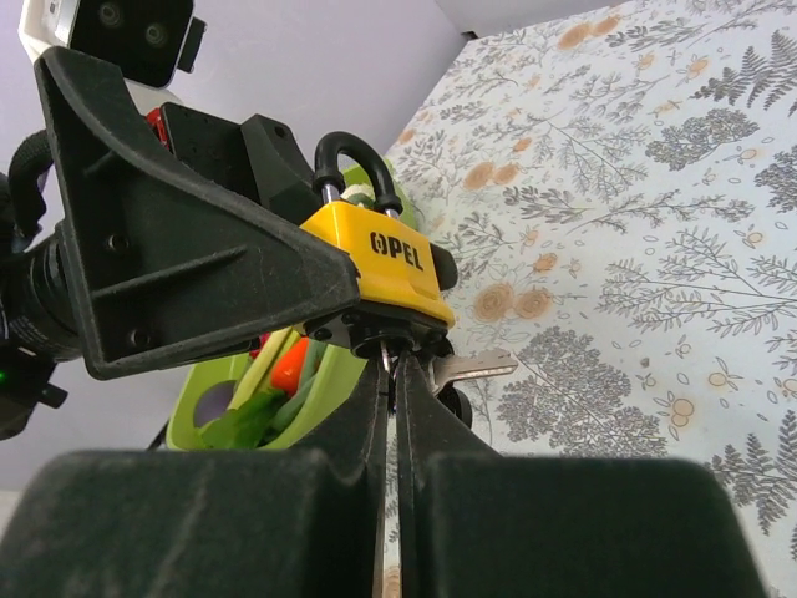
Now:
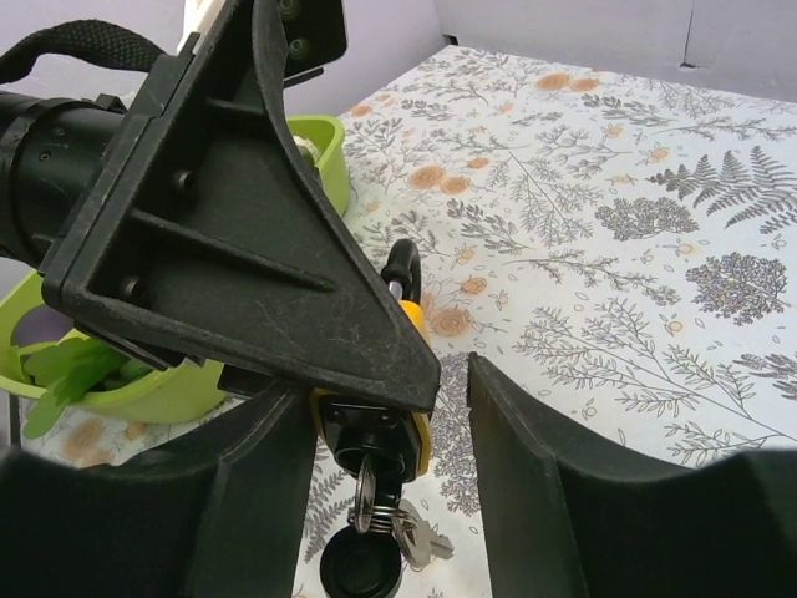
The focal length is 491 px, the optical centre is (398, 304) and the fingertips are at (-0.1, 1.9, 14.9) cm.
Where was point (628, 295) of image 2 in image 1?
[697, 223]
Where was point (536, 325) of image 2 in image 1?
[612, 281]
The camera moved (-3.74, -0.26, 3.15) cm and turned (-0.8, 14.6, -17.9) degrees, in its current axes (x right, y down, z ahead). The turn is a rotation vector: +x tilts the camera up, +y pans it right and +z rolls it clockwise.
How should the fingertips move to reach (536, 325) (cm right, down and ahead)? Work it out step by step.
Same point in image 1: (612, 281)
Lens distortion: small
With the camera's turn undone = (612, 281) rotated by (0.8, -14.6, 17.9) degrees = (475, 320)
Parallax in x = 475 - 536 = -61 px
Pixels from centre = 475 - 398 = 77 px
Depth = (focal length × move right - pixels from centre × move ahead) / parallax = (491 × (-3.74) - 77 × 3.15) / (-61) = (-1836.34 - 242.55) / (-61) = -2078.89 / (-61) = 34.1 cm
Right of the camera = (x - centre x) × depth / focal length = (536 - 398) × 34.1 / 491 = 9.6 cm
Down from the camera = (y - centre y) × depth / focal length = (325 - 304) × 34.1 / 491 = 1.5 cm
Offset = (right, down, depth) - fingertips = (9.6, 1.5, 34.1) - (-0.1, 1.9, 14.9) = (9.7, -0.4, 19.2) cm
Between the fingers? no
